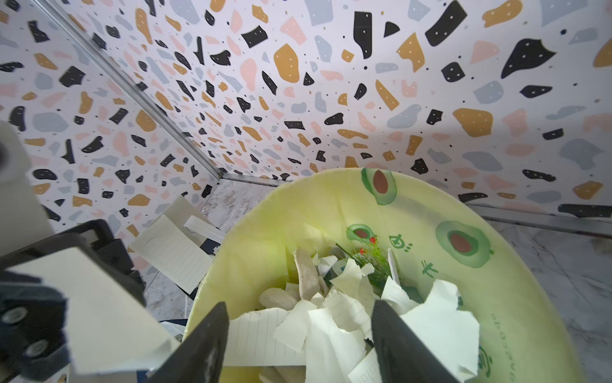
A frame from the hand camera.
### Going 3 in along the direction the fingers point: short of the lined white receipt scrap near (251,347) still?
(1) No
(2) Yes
1

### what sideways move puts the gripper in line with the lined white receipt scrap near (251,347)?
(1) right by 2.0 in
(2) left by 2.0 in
2

